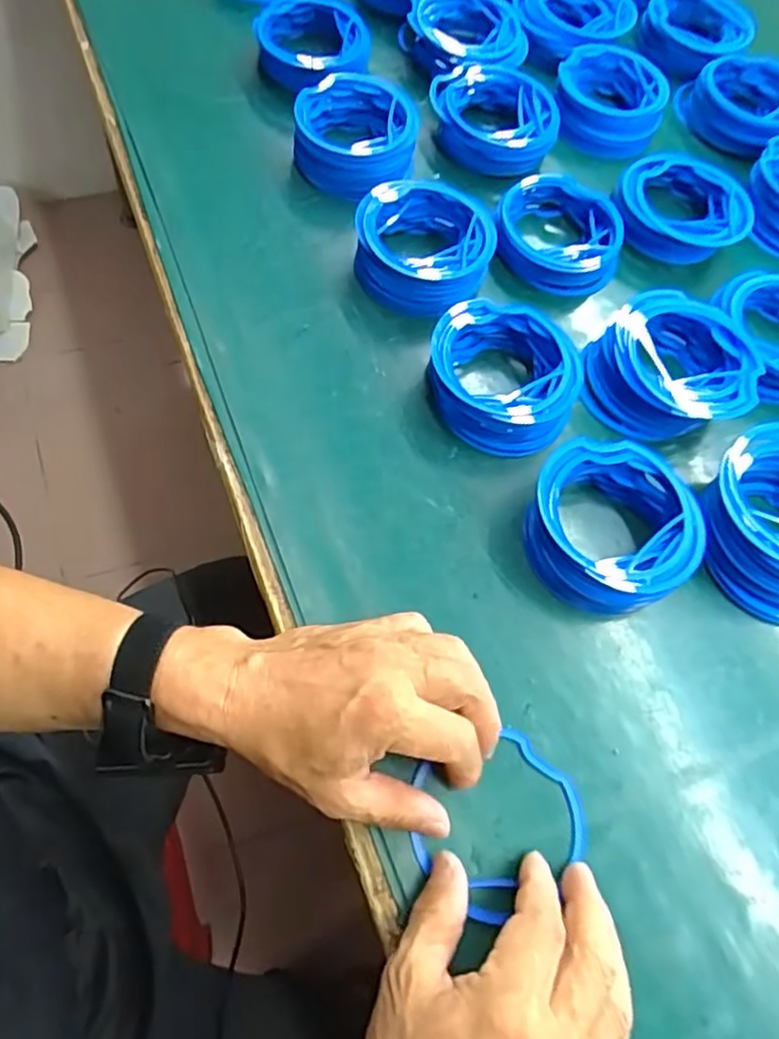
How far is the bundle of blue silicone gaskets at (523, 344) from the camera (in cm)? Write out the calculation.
Endpoints: (503, 303), (503, 457)
True size ~ 10.4 cm
Size in the image = 457 - 303 = 154 px
Focal length ~ 660 px
Distance = focal length * true size / size in the image = 660 * 10.4 / 154 = 44.6 cm
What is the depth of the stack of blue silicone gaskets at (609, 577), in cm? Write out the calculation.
Endpoints: (523, 528), (706, 528)
True size ~ 11.3 cm
Size in the image = 706 - 523 = 183 px
Distance = focal length * true size / size in the image = 660 * 11.3 / 183 = 40.8 cm
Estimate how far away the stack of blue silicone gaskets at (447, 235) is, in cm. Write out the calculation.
Endpoints: (355, 249), (495, 249)
True size ~ 10.5 cm
Size in the image = 495 - 355 = 140 px
Distance = focal length * true size / size in the image = 660 * 10.5 / 140 = 49.5 cm
